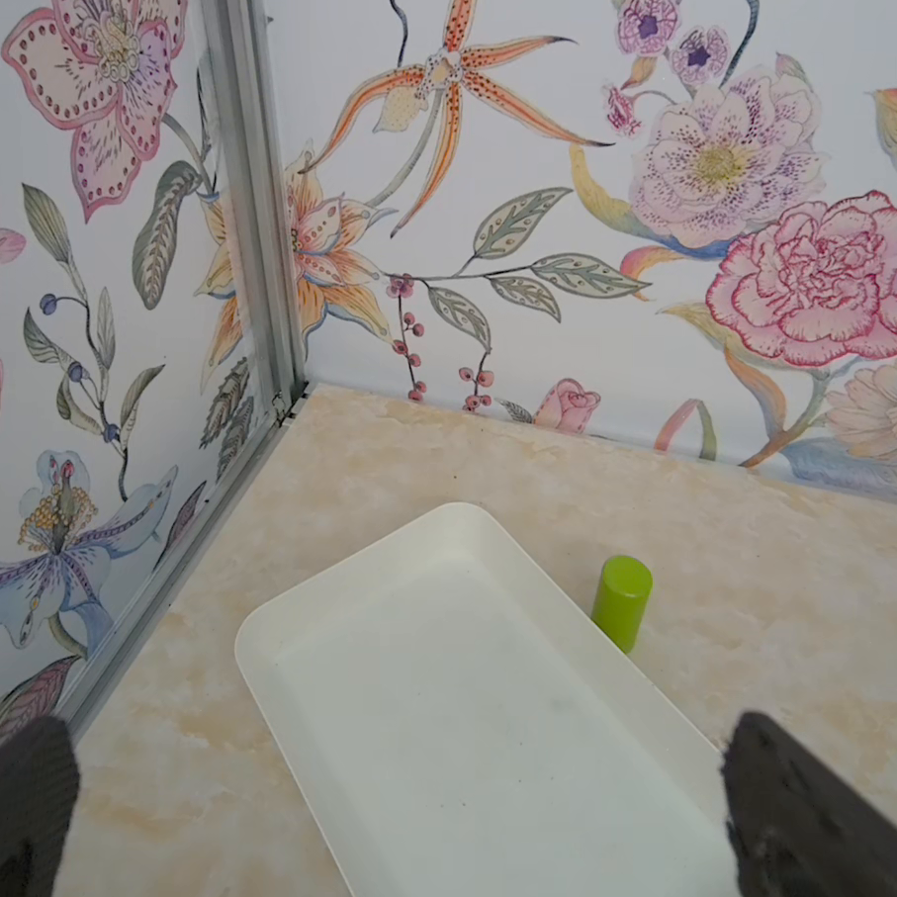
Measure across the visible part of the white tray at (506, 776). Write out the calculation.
True span ≈ 19.1 cm
Edges: (341, 872), (674, 708)
Apparent span = √((674 − 341)² + (872 − 708)²) = 371 px
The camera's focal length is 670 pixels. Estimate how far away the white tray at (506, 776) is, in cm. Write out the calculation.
Distance from the camera = focal length × true span ÷ apparent span = 670 × 19.1 ÷ 371 = 34.5 cm
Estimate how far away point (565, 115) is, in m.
0.474
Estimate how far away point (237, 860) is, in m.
0.339
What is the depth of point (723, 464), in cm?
55.7
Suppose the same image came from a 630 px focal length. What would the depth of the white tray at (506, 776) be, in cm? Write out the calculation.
Distance from the camera = focal length × true span ÷ apparent span = 630 × 19.1 ÷ 371 = 32.4 cm
